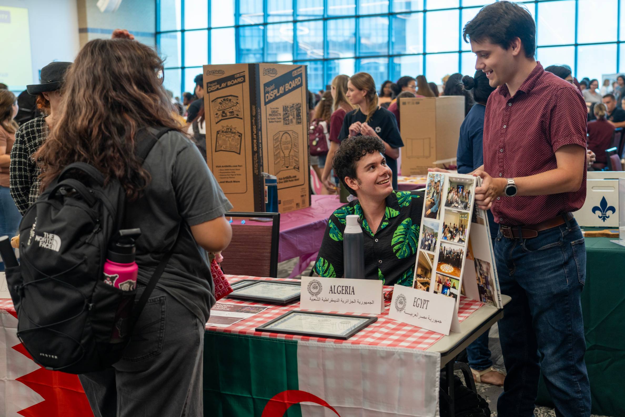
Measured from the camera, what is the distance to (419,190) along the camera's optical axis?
6.82ft

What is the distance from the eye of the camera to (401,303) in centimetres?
156

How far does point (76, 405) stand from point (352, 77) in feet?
9.29

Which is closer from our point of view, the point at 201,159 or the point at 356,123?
the point at 201,159

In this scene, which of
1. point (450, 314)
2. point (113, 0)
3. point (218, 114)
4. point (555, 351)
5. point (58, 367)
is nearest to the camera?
point (58, 367)

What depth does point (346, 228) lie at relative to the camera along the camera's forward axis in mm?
1649

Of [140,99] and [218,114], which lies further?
[218,114]

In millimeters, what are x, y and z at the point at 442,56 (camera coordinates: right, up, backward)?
(3051, 3556, -13031)

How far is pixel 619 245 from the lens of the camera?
226 centimetres

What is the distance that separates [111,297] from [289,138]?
7.71ft

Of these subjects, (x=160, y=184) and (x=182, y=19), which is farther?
(x=182, y=19)

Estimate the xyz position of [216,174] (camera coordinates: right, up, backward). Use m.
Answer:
(-0.54, 0.19, -3.10)

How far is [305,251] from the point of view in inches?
122

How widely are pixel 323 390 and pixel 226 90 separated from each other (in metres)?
1.98

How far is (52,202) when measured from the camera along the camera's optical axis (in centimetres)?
112

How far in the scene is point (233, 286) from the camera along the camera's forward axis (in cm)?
205

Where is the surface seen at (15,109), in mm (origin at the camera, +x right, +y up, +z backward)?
(-2377, 795, -4457)

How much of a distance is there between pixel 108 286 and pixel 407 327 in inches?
31.7

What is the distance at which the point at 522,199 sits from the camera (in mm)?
1632

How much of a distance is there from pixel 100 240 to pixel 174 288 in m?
0.20

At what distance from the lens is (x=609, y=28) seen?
11.6 m

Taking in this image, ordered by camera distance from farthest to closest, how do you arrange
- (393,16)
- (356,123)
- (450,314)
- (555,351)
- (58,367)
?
(393,16)
(356,123)
(555,351)
(450,314)
(58,367)

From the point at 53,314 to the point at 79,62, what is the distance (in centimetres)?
53
